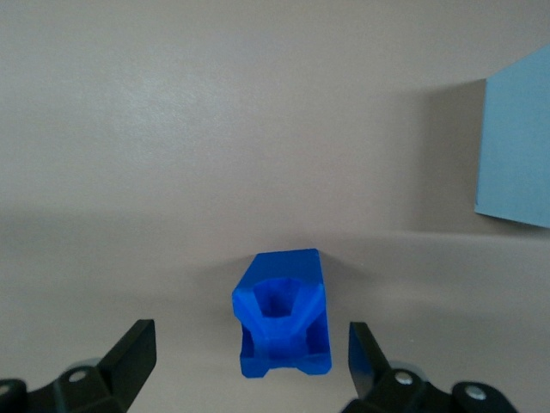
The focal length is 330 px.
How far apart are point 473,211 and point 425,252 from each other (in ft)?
0.14

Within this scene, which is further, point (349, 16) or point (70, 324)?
point (70, 324)

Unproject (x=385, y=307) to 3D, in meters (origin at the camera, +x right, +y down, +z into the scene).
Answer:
(0.076, 0.072, 0.237)

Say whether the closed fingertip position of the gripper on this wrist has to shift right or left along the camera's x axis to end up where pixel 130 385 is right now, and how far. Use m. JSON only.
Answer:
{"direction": "left", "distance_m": 0.042}

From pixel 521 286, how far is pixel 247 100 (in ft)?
0.76

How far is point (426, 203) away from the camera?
0.749 feet

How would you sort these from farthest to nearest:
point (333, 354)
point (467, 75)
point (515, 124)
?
point (333, 354), point (467, 75), point (515, 124)

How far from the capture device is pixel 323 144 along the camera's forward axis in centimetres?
23.0

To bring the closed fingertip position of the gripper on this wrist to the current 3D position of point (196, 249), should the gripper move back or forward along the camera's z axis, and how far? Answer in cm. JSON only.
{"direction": "forward", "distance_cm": 8.8}

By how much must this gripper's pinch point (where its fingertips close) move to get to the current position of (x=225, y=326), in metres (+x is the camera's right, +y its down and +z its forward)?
(-0.030, 0.036, 0.092)

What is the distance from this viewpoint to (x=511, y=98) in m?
0.19

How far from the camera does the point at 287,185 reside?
23.4 centimetres

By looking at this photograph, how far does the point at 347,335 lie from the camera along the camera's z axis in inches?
9.50

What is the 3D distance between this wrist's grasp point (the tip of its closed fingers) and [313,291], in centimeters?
3.0

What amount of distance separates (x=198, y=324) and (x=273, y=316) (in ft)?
0.38

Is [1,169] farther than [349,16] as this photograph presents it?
Yes

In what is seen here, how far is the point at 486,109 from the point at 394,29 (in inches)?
3.20

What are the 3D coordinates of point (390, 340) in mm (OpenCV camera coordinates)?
(81, 97, 239)

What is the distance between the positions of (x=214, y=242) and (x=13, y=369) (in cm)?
19.6

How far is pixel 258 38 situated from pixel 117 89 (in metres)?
0.11

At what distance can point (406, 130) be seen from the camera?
22.5cm

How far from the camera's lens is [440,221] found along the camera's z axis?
9.00 inches

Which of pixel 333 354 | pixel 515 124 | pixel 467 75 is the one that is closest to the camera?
pixel 515 124

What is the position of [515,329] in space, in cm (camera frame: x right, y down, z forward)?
(16.7, 8.6, 23.2)

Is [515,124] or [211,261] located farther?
[211,261]

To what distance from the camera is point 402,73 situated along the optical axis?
0.22 m

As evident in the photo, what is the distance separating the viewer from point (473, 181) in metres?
0.22
